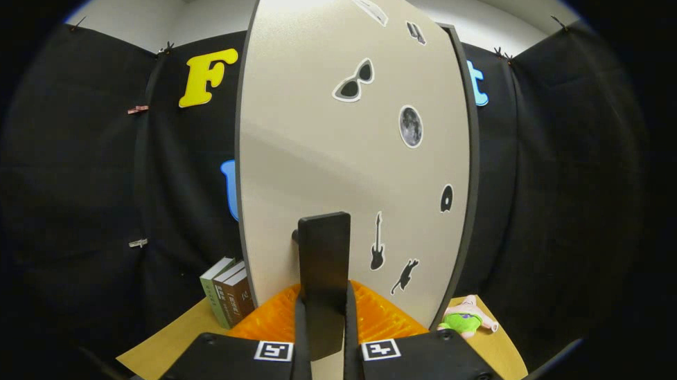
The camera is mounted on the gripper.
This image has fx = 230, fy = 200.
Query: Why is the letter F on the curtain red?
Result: It isn't red; the F is yellow.
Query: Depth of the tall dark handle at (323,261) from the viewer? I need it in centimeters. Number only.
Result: 11.4
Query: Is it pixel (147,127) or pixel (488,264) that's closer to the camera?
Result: pixel (147,127)
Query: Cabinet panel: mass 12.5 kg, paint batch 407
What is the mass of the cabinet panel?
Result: 12.5 kg
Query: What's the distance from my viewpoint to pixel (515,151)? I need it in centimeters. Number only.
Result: 75.4
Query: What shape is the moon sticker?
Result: Round, slightly oval
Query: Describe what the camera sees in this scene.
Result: A light-coloured cabinet or locker with dark edges and several stickers stands in front of black curtains, with a dark upright piece and the gripper in the foreground. Colourful letters hang on the curtains. Books sit to the left and a green and pink soft-looking item lies to the right.
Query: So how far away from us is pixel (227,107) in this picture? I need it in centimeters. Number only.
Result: 68.3
